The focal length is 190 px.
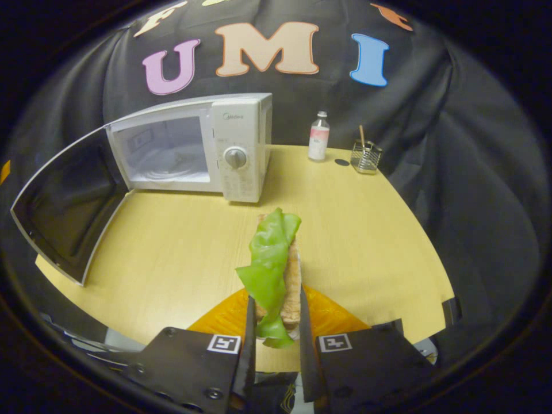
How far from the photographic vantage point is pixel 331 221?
0.375m

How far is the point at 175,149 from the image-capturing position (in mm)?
496

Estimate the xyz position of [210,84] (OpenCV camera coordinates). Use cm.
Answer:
(-23.0, -49.6, 47.8)

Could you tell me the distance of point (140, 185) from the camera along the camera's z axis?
40.6cm

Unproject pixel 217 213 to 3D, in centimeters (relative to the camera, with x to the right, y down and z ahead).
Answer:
(-12.8, 1.4, 38.2)

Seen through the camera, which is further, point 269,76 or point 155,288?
point 269,76

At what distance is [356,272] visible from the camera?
0.280 metres

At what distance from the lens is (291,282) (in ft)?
0.404

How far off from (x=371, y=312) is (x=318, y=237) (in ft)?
0.620

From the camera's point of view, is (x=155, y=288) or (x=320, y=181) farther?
(x=320, y=181)

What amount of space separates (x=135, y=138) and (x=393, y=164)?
99.4cm

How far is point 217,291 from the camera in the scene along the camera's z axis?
9.70 inches

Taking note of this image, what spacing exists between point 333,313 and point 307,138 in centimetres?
67.6

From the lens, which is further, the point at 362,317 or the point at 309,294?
the point at 362,317

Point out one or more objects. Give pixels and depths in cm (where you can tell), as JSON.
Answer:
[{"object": "microwave", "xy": [194, 146], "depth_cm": 50.6}, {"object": "slim clear bottle", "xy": [318, 137]}, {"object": "wire mesh holder", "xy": [366, 156]}, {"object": "door", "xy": [65, 207]}, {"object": "sandwich", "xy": [289, 276], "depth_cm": 12.7}, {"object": "crinkled green lettuce leaf", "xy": [269, 259], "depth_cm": 11.7}]

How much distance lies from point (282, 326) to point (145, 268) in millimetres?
300

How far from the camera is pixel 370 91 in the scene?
0.472 m

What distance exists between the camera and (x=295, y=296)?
0.374 ft
